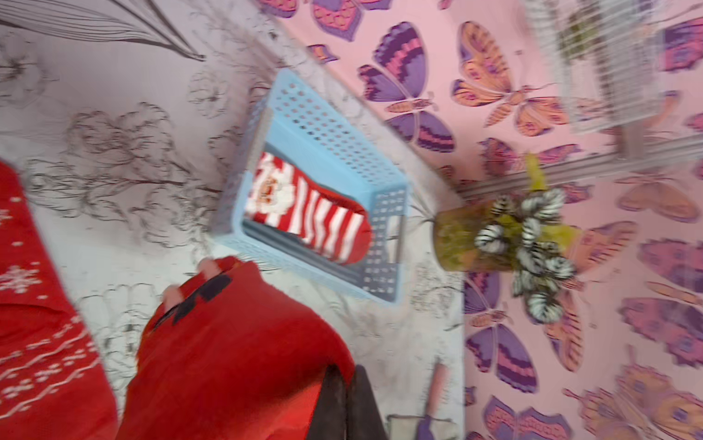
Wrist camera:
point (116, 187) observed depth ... 29.8 centimeters
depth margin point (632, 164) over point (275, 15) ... 18.5 centimeters
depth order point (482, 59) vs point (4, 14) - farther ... Point (482, 59)
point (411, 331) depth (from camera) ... 62.8 centimeters
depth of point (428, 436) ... 60.0 centimeters
